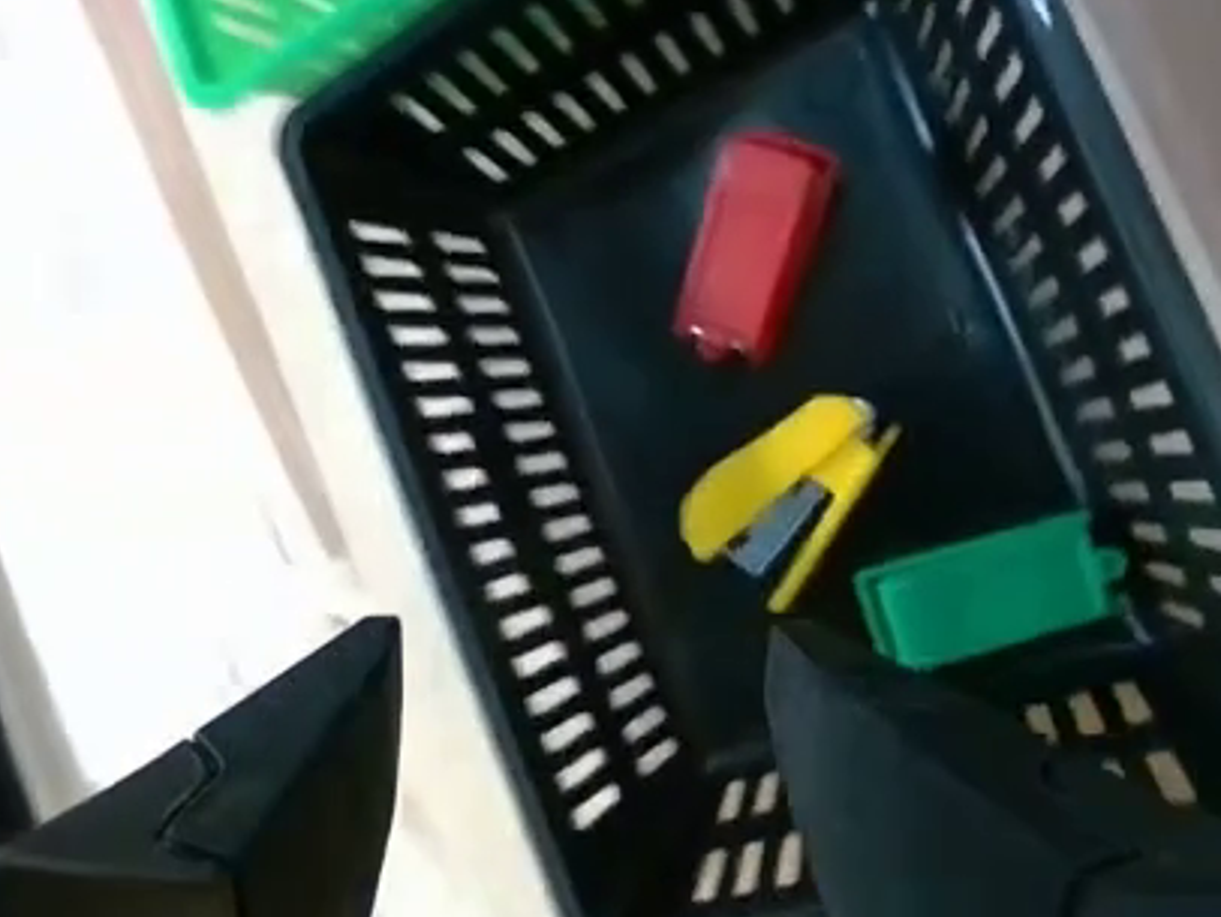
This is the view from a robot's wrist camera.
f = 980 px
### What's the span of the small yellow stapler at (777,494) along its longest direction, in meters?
It's about 0.035 m long.

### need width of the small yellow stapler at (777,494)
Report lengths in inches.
0.8 in wide.

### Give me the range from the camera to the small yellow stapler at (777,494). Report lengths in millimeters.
Somewhere near 172 mm.

